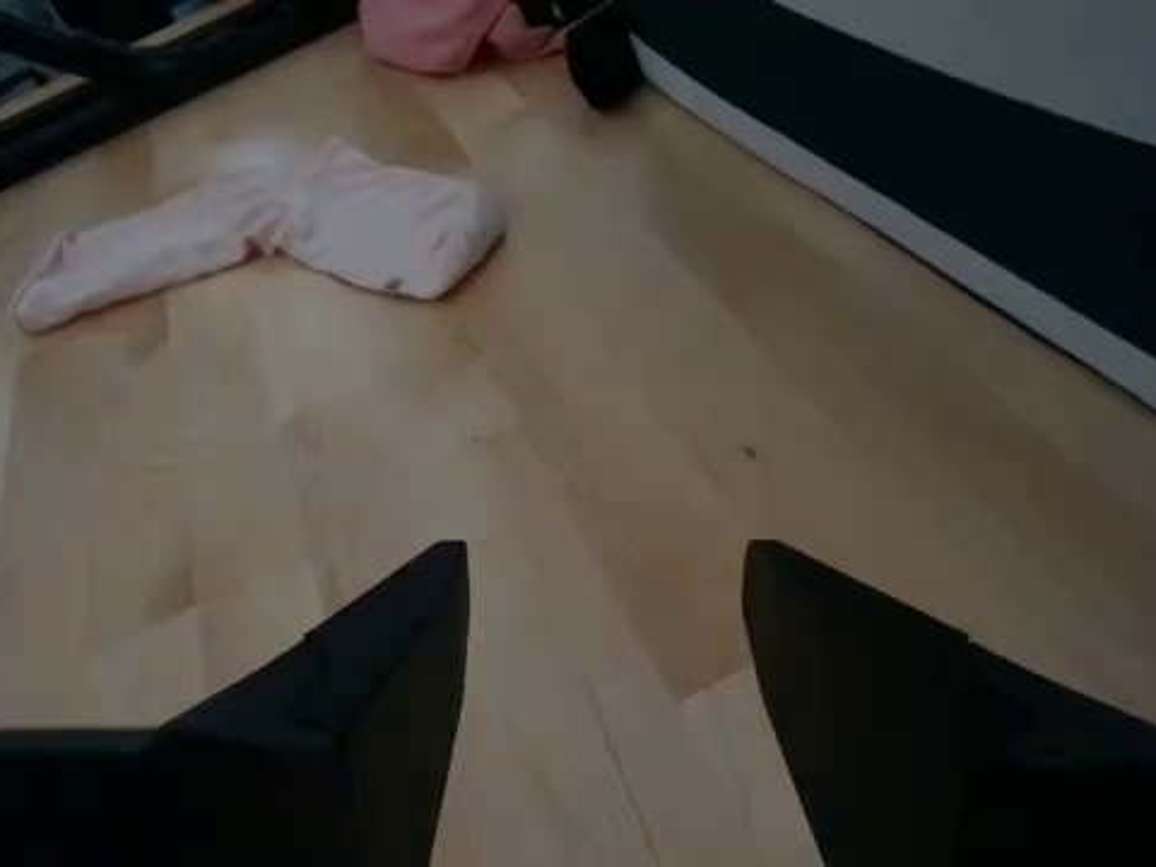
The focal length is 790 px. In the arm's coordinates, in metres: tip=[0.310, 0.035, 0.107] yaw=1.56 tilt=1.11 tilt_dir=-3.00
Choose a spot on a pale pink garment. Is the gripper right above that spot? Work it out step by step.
Pale pink garment: at (393, 227)
Spot straight below the gripper: (708, 806)
Offset right in the image: about -0.107 m
Offset up in the image: about 0.264 m
Image right, in the arm's axes = (cos(yaw), sin(yaw)) = (cos(1.56), sin(1.56)) = (0.011, 1.000)
Image up, in the arm's axes = (-sin(yaw), cos(yaw)) = (-1.000, 0.011)
Move = offset right * image right + offset up * image up = -0.107 * (0.011, 1.000) + 0.264 * (-1.000, 0.011) = (-0.265, -0.104) m
Goal = tip + move = (0.310, 0.035) + (-0.265, -0.104) = (0.045, -0.069) m
Length of the move = sqrt((-0.265)^2 + (-0.104)^2) = 0.285 m
Lined up (within 0.02 m)? 0.285 >= 0.02, so no
